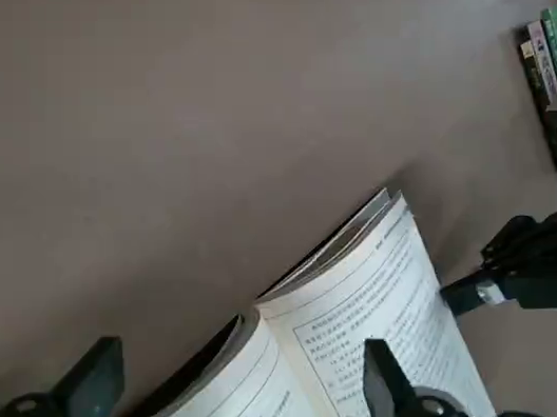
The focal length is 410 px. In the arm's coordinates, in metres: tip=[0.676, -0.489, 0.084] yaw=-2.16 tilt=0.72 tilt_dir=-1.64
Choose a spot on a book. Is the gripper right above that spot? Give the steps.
Book: at (279, 395)
Where the gripper would land: (162, 330)
Offset right in the picture ≈ 0.055 m
Offset up in the picture ≈ -0.033 m
Picture right, in the arm's axes = (cos(yaw), sin(yaw)) = (cos(-2.16), sin(-2.16)) = (-0.556, -0.831)
Picture up, in the arm's axes = (-sin(yaw), cos(yaw)) = (0.831, -0.556)
Move = offset right × picture right + offset up × picture up = 0.055 × (-0.556, -0.831) + (-0.033) × (0.831, -0.556) = (-0.058, -0.027) m
New position = tip + move = (0.676, -0.489) + (-0.058, -0.027) = (0.618, -0.516) m
Distance to move = √((-0.058)² + (-0.027)²) = 0.064 m
Lined up (within 0.02 m)? 0.064 ≥ 0.02, so no
